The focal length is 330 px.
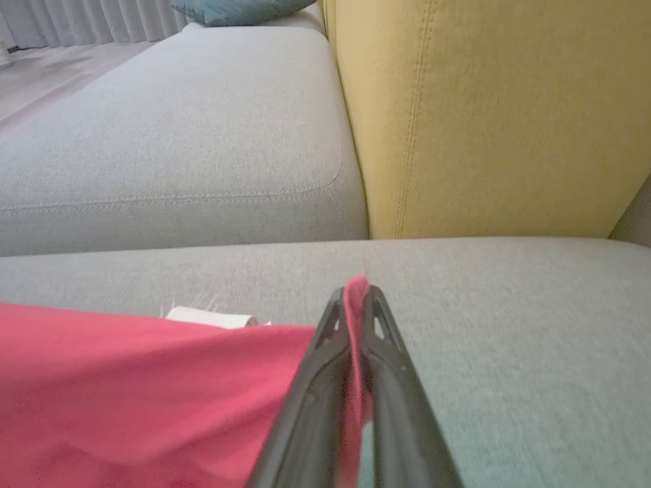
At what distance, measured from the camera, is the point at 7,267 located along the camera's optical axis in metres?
0.277

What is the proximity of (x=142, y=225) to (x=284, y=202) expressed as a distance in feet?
0.556

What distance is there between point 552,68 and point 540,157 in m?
0.080

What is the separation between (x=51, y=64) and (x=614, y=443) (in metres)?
3.561

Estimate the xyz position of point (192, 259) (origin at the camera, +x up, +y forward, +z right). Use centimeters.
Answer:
(-1.3, 27.7, -10.6)

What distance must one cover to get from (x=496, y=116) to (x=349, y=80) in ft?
1.394

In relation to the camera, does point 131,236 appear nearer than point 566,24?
No

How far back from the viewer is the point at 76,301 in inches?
9.07

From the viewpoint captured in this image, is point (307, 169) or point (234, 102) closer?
point (307, 169)

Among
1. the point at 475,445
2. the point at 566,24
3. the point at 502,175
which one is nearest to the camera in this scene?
the point at 475,445

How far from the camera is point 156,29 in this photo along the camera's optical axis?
3.106 metres

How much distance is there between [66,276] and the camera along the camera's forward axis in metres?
0.258

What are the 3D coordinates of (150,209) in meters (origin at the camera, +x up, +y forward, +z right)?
(0.040, 0.413, -0.205)

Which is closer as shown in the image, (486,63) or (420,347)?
(420,347)

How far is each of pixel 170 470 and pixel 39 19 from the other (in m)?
4.250

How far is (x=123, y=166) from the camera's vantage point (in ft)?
1.431

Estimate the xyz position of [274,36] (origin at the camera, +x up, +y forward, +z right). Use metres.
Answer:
(0.629, 1.074, -0.152)

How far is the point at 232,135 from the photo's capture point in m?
0.478

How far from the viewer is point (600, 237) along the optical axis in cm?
38.8

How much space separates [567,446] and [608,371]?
0.196ft

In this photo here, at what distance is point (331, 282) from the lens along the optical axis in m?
0.237

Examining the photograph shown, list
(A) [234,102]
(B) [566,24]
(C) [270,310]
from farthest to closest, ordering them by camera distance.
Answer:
(A) [234,102], (B) [566,24], (C) [270,310]

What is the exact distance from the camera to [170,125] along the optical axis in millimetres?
500
